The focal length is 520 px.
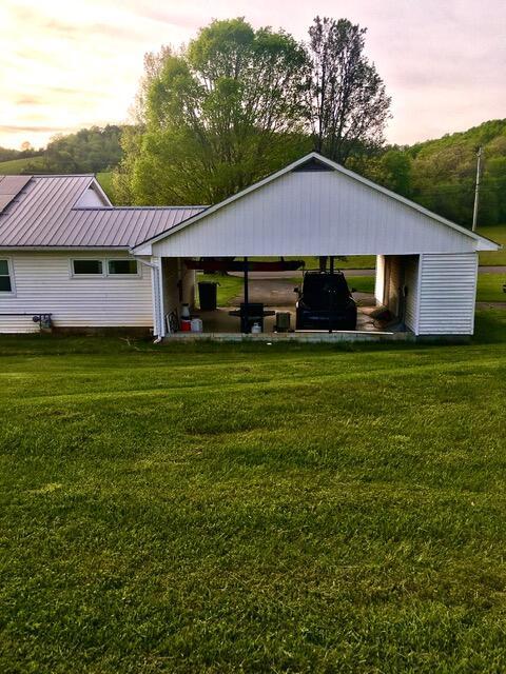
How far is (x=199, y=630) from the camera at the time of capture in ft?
10.5

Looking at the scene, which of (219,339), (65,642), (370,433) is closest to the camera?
(65,642)

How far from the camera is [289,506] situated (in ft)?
14.9

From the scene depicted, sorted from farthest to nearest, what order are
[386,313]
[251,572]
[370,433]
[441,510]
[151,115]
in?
[151,115] > [386,313] > [370,433] > [441,510] > [251,572]

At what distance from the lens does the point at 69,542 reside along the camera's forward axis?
160 inches

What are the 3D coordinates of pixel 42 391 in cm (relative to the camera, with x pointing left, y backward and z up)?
(331, -823, -86)

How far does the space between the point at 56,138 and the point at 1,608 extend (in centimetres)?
7042

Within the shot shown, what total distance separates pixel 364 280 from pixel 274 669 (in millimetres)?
26644

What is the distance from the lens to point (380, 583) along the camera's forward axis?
3625mm

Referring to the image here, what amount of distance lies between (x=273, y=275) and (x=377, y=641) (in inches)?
1146

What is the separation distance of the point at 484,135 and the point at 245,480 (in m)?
69.3

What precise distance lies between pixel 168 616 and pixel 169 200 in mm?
28136

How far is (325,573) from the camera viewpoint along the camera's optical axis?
3711 millimetres

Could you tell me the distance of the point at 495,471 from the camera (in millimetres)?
5219

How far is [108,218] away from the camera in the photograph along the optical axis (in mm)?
15781

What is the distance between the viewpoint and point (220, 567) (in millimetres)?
3779

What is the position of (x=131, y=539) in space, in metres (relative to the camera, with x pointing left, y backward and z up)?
(0.96, -4.10, -1.59)

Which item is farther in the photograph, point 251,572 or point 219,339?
point 219,339

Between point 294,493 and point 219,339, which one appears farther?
point 219,339

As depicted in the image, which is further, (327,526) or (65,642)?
(327,526)

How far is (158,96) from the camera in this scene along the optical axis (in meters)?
28.6

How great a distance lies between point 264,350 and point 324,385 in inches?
197

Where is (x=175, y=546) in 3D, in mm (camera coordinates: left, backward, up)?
(596, -4016, -1609)
